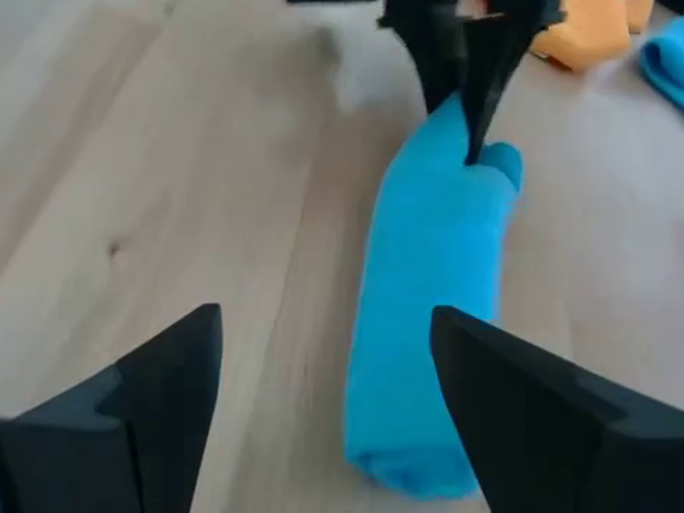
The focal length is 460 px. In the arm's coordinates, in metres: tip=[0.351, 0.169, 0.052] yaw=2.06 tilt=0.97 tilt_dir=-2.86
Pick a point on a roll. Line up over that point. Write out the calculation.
Roll: at (429, 335)
Where the gripper would land: (255, 402)
Offset right in the image ≈ 0.015 m
Offset up in the image ≈ -0.007 m (measured parallel to the ground, though from here the point appears above the landing spot)
Image right, in the arm's axes = (cos(yaw), sin(yaw)) = (cos(2.06), sin(2.06)) = (-0.470, 0.883)
Image up, in the arm's axes = (-sin(yaw), cos(yaw)) = (-0.883, -0.470)
Move = offset right * image right + offset up * image up = 0.015 * (-0.470, 0.883) + (-0.007) * (-0.883, -0.470) = (-0.001, 0.017) m
Target = tip + move = (0.351, 0.169) + (-0.001, 0.017) = (0.350, 0.186) m
Length of the move = sqrt((-0.001)^2 + 0.017^2) = 0.017 m
Lined up already (within 0.02 m)? 0.017 < 0.02, so yes
